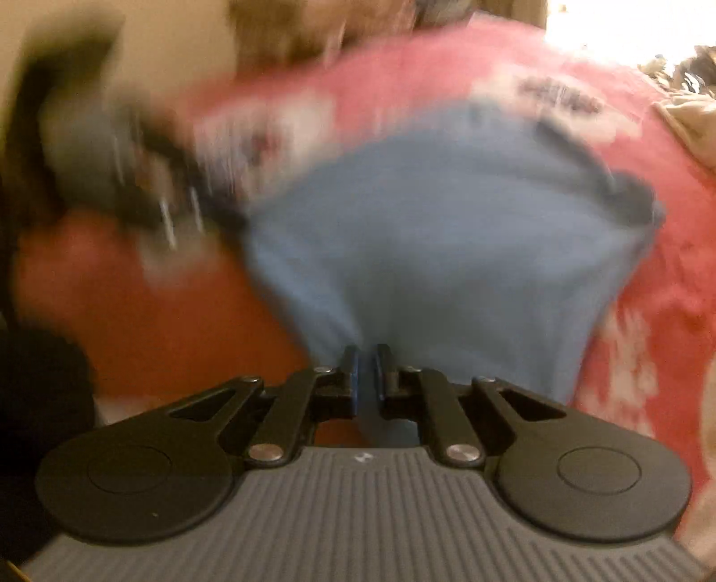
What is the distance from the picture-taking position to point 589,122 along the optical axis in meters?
0.31

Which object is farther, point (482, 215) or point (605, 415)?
point (482, 215)

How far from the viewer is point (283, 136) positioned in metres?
0.32

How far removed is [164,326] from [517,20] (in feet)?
6.19

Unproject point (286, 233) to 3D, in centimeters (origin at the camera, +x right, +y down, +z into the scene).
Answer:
(-4.6, -3.0, 20.3)

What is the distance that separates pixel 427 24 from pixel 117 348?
2.519 feet

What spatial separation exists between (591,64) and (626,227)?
2.050 feet

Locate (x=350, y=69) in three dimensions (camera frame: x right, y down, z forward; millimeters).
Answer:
(-16, -322, 431)

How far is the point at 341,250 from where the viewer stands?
0.587ft

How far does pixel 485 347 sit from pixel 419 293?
40 mm

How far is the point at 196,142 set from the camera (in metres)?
0.34

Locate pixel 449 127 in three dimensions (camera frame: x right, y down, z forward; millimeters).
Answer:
(76, -133, 258)

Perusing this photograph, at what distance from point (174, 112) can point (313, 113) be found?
0.30 m

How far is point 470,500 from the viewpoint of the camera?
4.3 cm

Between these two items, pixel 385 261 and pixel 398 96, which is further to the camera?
pixel 398 96

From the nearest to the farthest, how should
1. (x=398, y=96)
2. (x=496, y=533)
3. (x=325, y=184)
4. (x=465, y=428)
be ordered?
(x=496, y=533), (x=465, y=428), (x=325, y=184), (x=398, y=96)

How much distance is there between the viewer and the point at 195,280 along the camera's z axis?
0.21 m

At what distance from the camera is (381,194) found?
19.7 centimetres

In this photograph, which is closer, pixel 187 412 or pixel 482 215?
pixel 187 412

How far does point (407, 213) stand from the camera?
0.18 metres

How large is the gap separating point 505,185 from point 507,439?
170 mm

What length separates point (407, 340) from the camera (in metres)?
0.15

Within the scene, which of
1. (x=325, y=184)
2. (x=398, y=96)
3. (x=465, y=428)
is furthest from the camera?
(x=398, y=96)
